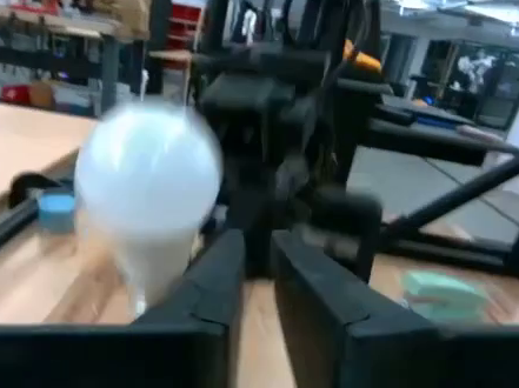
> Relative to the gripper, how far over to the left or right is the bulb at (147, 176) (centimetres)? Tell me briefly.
4 centimetres to the left, more or less.
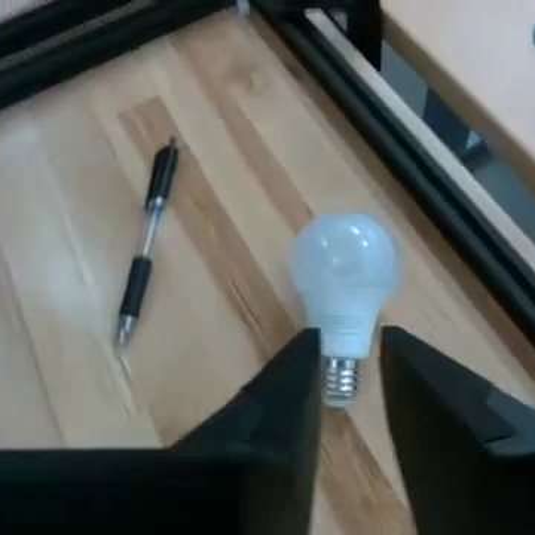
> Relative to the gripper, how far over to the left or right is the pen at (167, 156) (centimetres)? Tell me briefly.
11 centimetres to the left, more or less.
